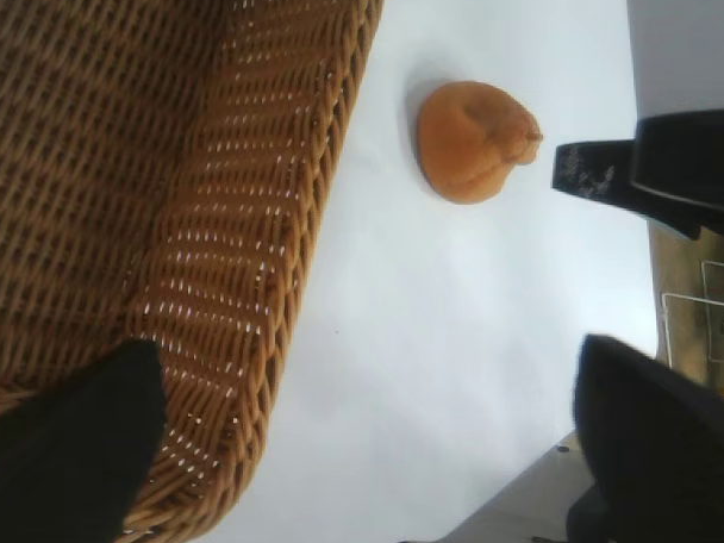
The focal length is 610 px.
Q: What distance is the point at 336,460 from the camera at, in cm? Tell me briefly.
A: Around 38.2 cm.
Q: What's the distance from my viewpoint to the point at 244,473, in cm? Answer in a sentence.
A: The point at 244,473 sits about 21.7 cm away.
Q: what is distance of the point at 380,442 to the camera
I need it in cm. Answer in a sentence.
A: It's 40.6 cm away.
